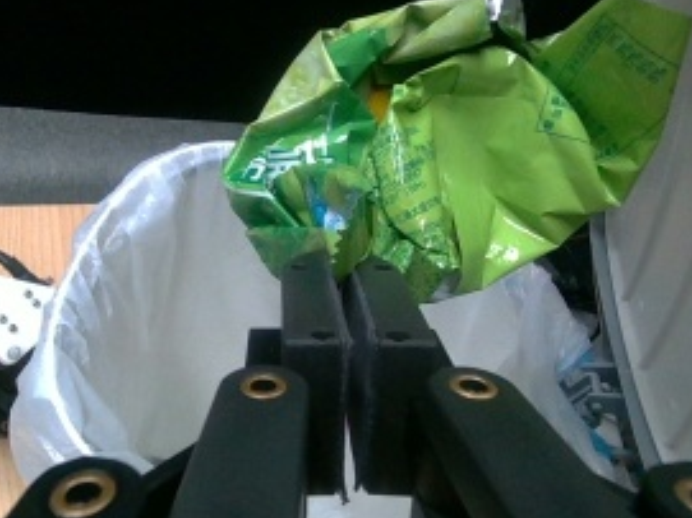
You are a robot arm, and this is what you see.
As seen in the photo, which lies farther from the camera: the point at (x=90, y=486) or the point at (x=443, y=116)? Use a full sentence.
Given the point at (x=90, y=486) and the point at (x=443, y=116), the farther one from the lens is the point at (x=443, y=116).
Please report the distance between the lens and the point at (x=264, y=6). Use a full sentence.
Along the camera's viewing axis, the point at (x=264, y=6) is 116.8 cm out.
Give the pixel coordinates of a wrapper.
(x=455, y=136)
